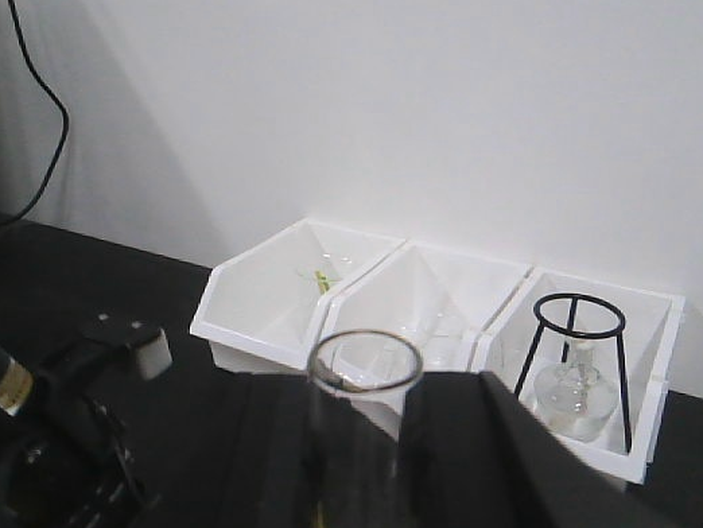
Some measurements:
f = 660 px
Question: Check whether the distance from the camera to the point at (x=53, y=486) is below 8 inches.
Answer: No

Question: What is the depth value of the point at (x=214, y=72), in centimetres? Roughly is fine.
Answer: 89 centimetres

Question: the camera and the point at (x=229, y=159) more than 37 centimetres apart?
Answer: Yes

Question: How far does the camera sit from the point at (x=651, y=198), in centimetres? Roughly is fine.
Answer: 67 centimetres

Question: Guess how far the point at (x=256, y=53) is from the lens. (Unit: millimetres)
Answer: 844 millimetres

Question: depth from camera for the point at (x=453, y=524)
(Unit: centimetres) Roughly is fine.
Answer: 8 centimetres

